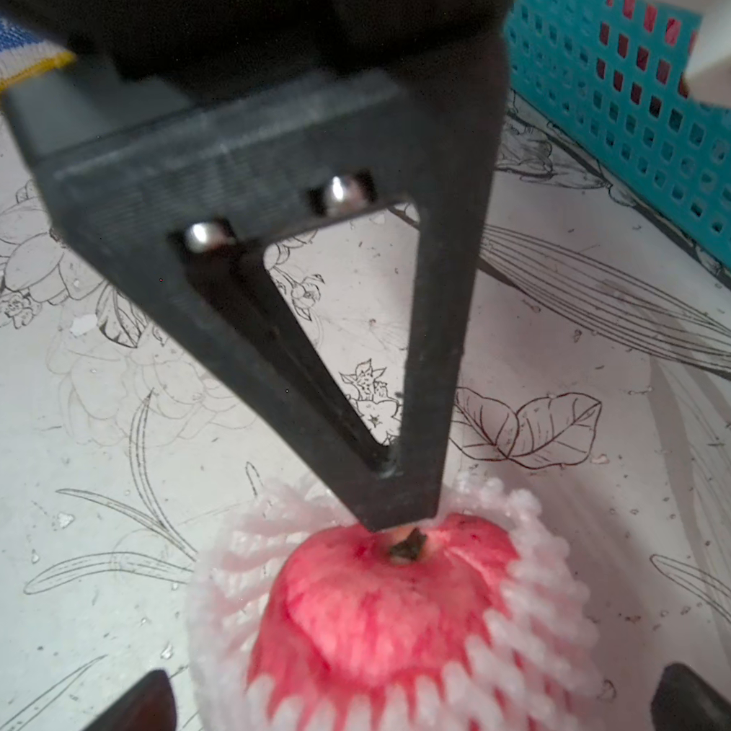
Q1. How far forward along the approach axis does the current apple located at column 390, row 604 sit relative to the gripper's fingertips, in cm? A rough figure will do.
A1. 1 cm along the approach axis.

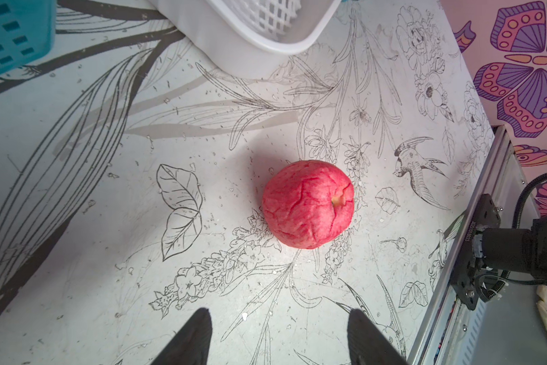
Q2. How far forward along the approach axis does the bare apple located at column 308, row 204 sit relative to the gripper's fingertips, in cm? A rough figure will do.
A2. 8 cm along the approach axis.

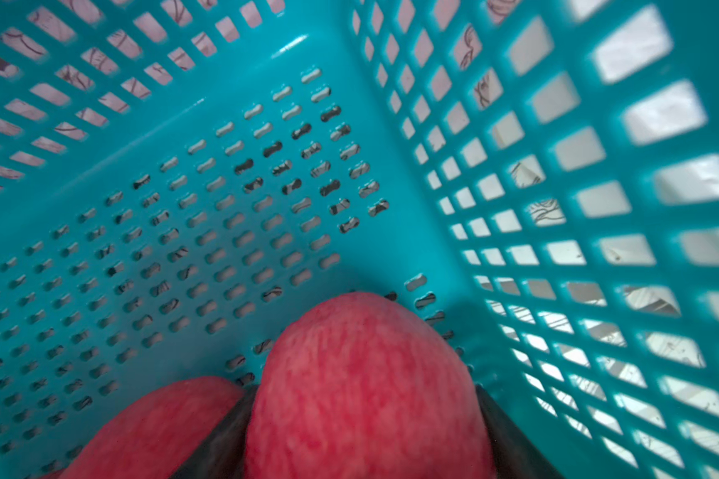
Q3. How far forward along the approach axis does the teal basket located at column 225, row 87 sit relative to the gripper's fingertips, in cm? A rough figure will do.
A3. 8 cm along the approach axis.

